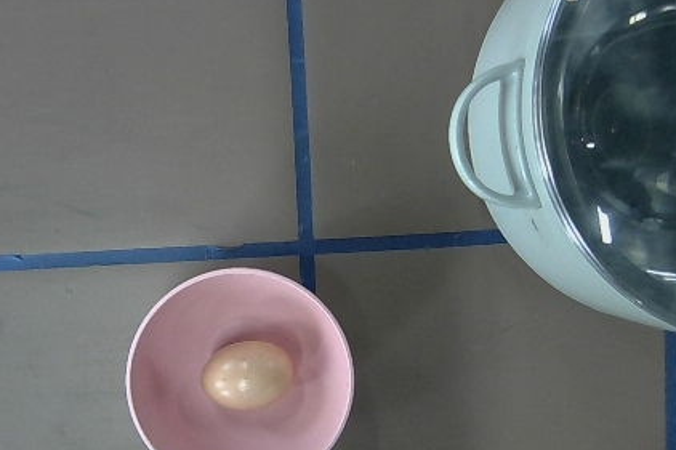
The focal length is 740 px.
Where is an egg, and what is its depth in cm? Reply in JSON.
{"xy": [250, 377], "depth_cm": 47.1}
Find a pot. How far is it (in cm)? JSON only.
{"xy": [515, 221], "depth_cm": 41.0}
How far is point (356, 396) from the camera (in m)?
0.49
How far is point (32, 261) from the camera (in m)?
0.48
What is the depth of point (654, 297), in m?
0.36
